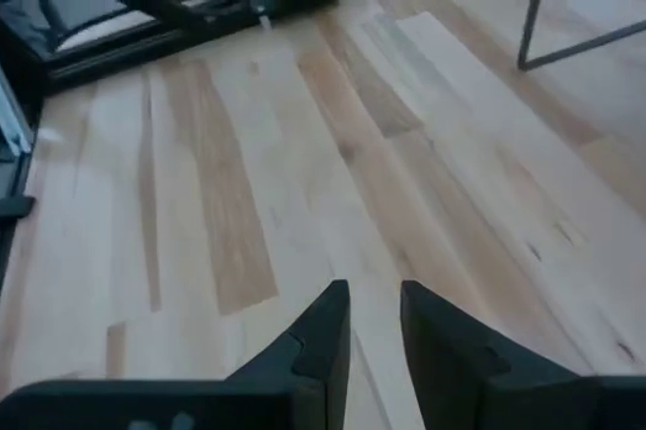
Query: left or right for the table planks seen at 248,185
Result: left
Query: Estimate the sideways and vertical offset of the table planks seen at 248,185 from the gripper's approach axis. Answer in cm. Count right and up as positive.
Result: [-9.1, -4.0]
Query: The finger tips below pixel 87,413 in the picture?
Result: no
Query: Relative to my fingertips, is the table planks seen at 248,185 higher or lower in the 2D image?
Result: higher
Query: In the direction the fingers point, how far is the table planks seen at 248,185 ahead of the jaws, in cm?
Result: 26.1
